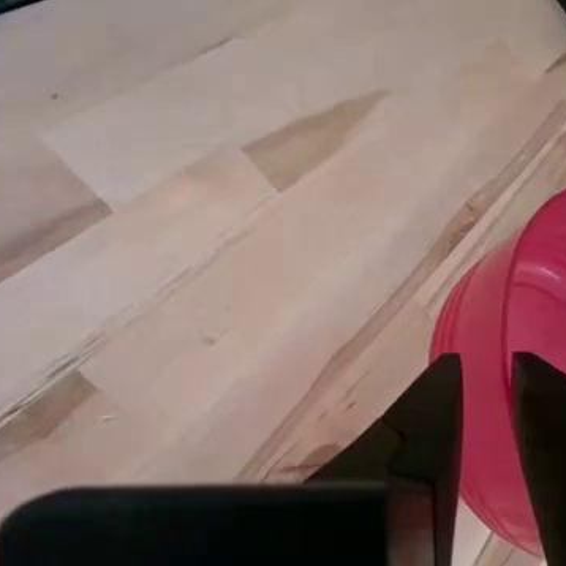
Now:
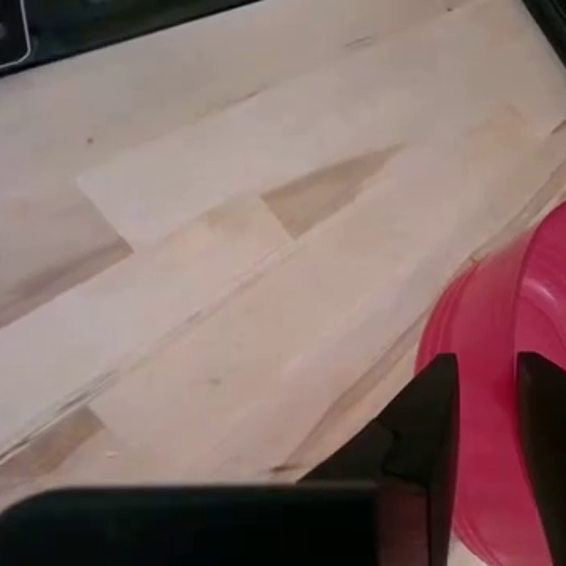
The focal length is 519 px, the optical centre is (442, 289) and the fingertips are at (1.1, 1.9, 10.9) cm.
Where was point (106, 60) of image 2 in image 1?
[64, 9]
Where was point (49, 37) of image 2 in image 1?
out of view
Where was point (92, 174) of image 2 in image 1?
[59, 131]
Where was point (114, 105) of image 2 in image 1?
[77, 56]
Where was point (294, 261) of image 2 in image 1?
[281, 215]
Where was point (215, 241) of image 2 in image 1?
[196, 197]
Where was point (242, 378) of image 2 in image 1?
[236, 337]
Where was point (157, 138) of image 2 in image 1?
[126, 91]
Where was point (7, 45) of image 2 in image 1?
out of view
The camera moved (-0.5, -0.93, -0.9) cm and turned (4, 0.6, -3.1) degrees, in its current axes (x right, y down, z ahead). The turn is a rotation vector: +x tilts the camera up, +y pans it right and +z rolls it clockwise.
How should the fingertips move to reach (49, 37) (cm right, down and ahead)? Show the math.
In image 1: out of view, so can't triangulate
Depth ≈ 23.7 cm
Right of the camera ≈ -18.2 cm
Down from the camera ≈ -11.7 cm
Offset = (right, down, depth) - fingertips = (-18.2, -11.7, 23.7) - (1.1, 1.9, 10.9) = (-19.3, -13.6, 12.8) cm
Between the fingers? no
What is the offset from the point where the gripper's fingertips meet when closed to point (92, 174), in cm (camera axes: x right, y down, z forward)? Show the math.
In image 1: (59, 131)
Lens distortion: small
Without the rotation = (59, 131) rotated by (-4, -0.6, 3.1) degrees = (66, 149)
Shift in x = 66 - 92 = -26 px
Pixels from centre = 66 - 442 = -376 px
Depth = (focal length × move right - pixels from centre × move ahead) / shift = (519 × (-0.5) - (-376) × (-0.9)) / (-26) = (-259.5 - 338.4) / (-26) = -597.9 / (-26) = 23.0 cm
Right of the camera ≈ -15.7 cm
Down from the camera ≈ -5.2 cm
Offset = (right, down, depth) - fingertips = (-15.7, -5.2, 23.0) - (1.1, 1.9, 10.9) = (-16.8, -7.1, 12.1) cm
Between the fingers? no
